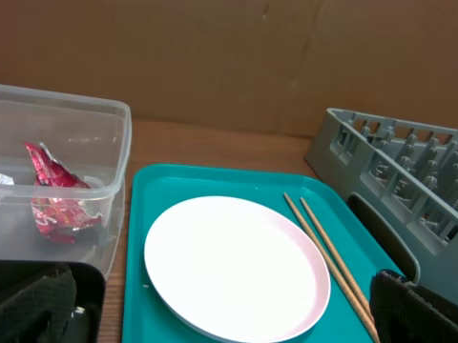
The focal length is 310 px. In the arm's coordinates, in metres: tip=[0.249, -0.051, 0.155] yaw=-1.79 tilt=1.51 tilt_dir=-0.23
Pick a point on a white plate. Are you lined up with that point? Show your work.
White plate: at (239, 274)
Going straight down, the gripper lands: below the image
Gap right in the image ≈ 0.053 m
Gap up in the image ≈ 0.152 m
Image right, in the arm's axes = (cos(yaw), sin(yaw)) = (cos(-1.79), sin(-1.79)) = (-0.217, -0.976)
Image up, in the arm's axes = (-sin(yaw), cos(yaw)) = (0.976, -0.217)
Move = gap right × image right + gap up × image up = 0.053 × (-0.217, -0.976) + 0.152 × (0.976, -0.217) = (0.137, -0.085) m
Goal = tip + move = (0.249, -0.051) + (0.137, -0.085) = (0.386, -0.136) m
Distance to move = √(0.137² + (-0.085)²) = 0.161 m
Lined up (within 0.02 m)? 0.161 ≥ 0.02, so no
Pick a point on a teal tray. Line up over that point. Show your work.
Teal tray: at (167, 184)
Going straight down, the gripper lands: below the image
Gap right in the image ≈ -0.042 m
Gap up in the image ≈ 0.291 m
Image right, in the arm's axes = (cos(yaw), sin(yaw)) = (cos(-1.79), sin(-1.79)) = (-0.217, -0.976)
Image up, in the arm's axes = (-sin(yaw), cos(yaw)) = (0.976, -0.217)
Move = gap right × image right + gap up × image up = -0.042 × (-0.217, -0.976) + 0.291 × (0.976, -0.217) = (0.293, -0.022) m
Goal = tip + move = (0.249, -0.051) + (0.293, -0.022) = (0.542, -0.073) m
Distance to move = √(0.293² + (-0.022)²) = 0.294 m
Lined up already (within 0.02 m)? 0.294 ≥ 0.02, so no
